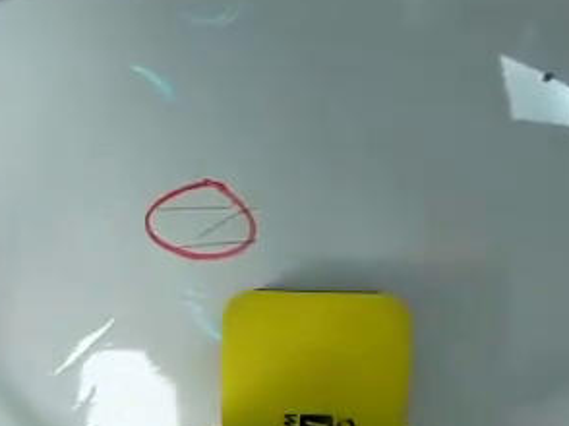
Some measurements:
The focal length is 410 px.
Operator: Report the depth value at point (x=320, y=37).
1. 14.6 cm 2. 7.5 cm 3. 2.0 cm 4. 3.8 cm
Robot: 1
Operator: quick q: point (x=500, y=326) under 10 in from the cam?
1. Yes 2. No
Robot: 1
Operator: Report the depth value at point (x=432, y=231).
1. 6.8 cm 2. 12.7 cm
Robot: 2
